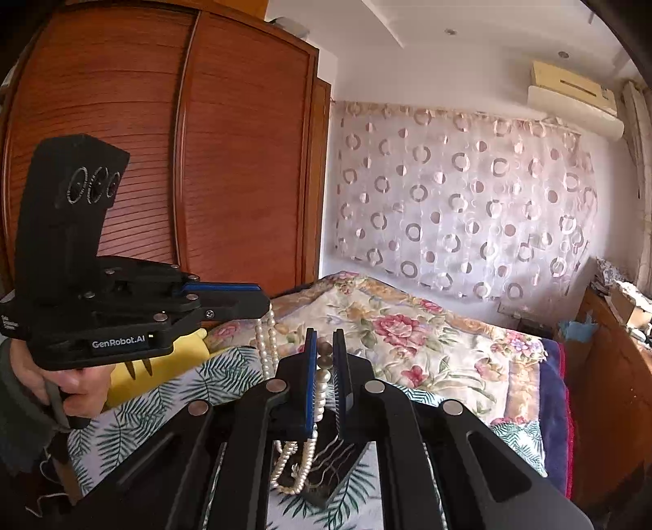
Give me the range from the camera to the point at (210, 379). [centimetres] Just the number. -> 42.3
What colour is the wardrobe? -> Reddish brown
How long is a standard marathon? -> About 42.2 kilometres
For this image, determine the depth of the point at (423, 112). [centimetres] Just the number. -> 158.7
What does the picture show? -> A black gripper holds a string of pearl-like beads over a bed in a bedroom, while a hand holds another gripper device at the left.
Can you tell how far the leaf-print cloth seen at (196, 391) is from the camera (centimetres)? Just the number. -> 38.7
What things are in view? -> A bed with patterned cloths, a wooden wardrobe, a curtain, an air conditioner, a beaded strand, a hand and black grippers.
